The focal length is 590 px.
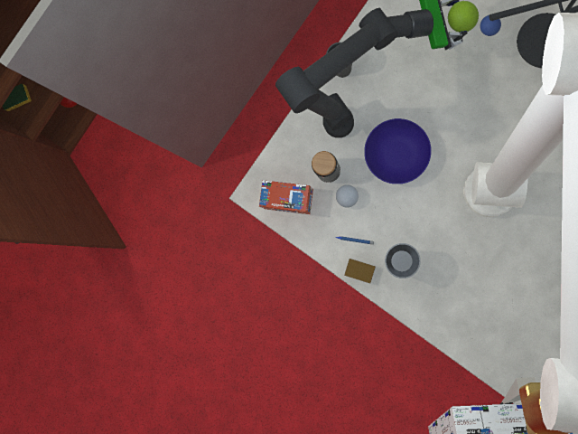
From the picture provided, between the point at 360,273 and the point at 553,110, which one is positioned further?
the point at 360,273

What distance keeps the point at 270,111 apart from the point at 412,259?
100.9 centimetres

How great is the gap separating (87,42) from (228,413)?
1432 mm

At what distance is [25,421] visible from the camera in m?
2.314

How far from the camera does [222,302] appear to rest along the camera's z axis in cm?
222.1

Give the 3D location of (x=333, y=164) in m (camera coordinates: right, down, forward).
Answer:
(0.106, -0.124, 1.394)

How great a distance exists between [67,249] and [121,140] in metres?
0.471

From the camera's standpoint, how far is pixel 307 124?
60.55 inches

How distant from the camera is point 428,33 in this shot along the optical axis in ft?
4.271

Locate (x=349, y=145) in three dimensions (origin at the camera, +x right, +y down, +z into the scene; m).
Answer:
(0.154, -0.184, 1.515)

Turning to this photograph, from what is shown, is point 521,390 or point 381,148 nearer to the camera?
point 521,390

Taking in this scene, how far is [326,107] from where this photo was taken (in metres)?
1.263

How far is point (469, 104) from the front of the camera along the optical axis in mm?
1472

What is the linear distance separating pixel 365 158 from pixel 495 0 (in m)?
0.523

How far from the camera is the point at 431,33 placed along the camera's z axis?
4.300 feet

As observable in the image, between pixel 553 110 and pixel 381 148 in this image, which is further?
pixel 381 148

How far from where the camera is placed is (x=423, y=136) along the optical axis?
1452 mm
